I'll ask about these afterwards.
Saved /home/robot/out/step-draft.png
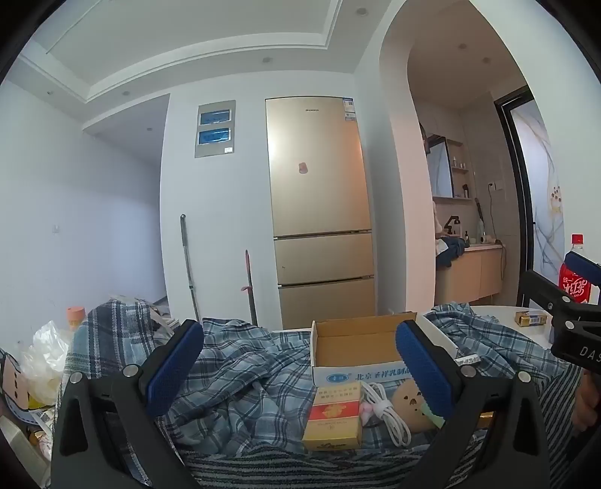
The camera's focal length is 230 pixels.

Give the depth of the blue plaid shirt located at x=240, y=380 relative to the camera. 11.5 inches
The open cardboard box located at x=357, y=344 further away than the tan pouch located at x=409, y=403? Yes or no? yes
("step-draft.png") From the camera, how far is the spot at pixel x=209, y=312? 66.0 inches
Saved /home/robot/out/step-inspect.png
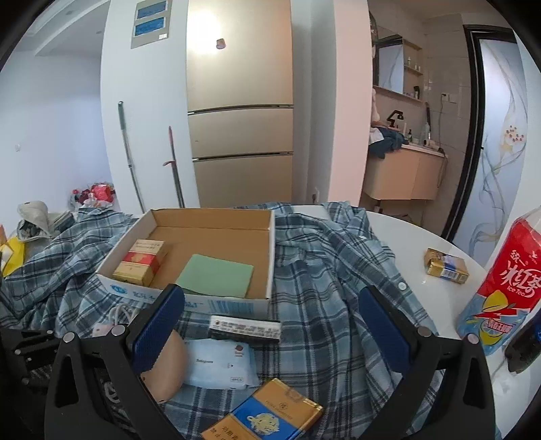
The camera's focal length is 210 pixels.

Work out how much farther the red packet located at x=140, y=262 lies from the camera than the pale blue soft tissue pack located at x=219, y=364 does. 4.5 inches
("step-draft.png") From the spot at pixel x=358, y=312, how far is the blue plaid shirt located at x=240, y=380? 40.4 inches
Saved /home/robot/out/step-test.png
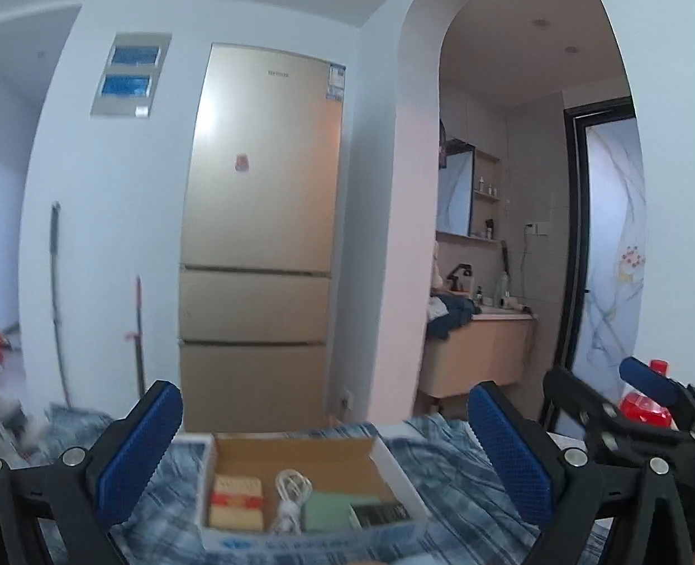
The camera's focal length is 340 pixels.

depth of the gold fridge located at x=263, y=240 43.8 inches
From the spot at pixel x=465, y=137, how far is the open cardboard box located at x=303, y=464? 85.6 inches
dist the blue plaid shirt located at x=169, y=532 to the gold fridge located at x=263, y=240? 37.6 inches
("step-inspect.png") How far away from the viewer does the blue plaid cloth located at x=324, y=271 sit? 10.7 inches
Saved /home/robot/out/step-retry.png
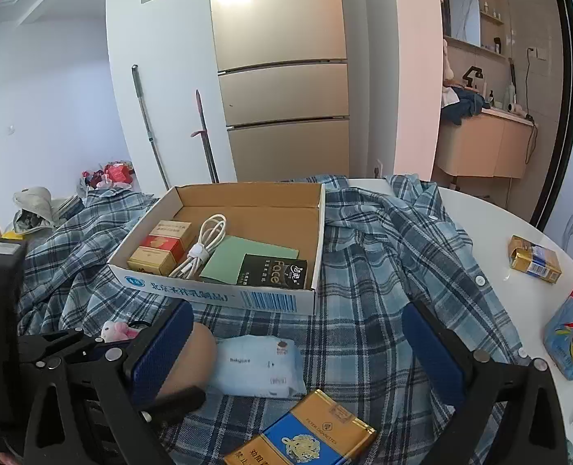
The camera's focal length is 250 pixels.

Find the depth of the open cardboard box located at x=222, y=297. 8.9 inches
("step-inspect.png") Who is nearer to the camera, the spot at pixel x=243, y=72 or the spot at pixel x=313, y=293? the spot at pixel x=313, y=293
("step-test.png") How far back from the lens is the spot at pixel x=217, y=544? 9.5 inches
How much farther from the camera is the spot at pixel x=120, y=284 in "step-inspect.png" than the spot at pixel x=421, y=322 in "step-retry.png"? 4.7 inches
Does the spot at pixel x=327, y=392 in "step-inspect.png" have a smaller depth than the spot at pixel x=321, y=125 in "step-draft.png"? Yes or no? yes
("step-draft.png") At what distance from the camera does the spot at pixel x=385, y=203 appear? 60.5 inches
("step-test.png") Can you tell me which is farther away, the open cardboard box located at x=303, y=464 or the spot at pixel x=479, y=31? the spot at pixel x=479, y=31
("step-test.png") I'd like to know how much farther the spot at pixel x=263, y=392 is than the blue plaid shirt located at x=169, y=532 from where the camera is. 35.5 inches
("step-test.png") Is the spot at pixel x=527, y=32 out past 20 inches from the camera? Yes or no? yes
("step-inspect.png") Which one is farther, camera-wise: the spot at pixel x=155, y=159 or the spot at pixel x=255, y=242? the spot at pixel x=155, y=159
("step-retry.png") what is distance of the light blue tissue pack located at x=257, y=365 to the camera 6.2 inches
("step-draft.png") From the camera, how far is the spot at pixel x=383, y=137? 55.0 inches
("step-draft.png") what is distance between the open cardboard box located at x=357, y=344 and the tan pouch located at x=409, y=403 8.7 inches
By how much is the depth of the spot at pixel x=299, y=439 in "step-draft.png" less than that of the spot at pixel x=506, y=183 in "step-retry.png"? 47.5 inches
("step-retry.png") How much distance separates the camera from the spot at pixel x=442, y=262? 8.0 inches
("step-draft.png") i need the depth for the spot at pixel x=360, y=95 63.7 inches
